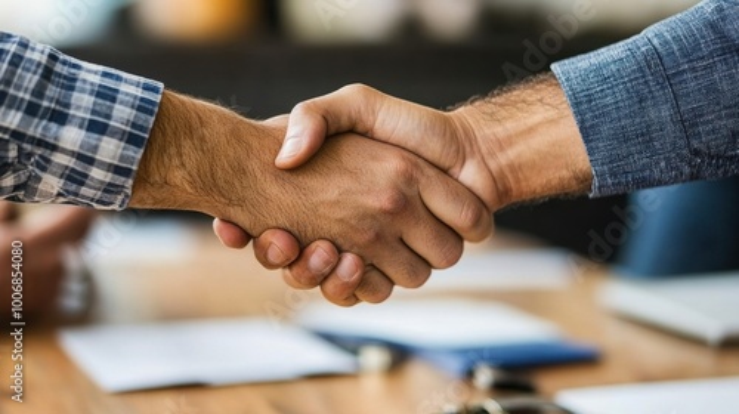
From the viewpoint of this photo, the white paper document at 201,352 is 4.5 feet away.
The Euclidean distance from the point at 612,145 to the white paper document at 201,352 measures 1.2 feet.
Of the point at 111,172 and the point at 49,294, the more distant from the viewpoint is the point at 49,294.
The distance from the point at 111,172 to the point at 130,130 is 0.1 feet.
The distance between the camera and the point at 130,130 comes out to 4.2 feet.
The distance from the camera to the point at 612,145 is 4.4 feet.
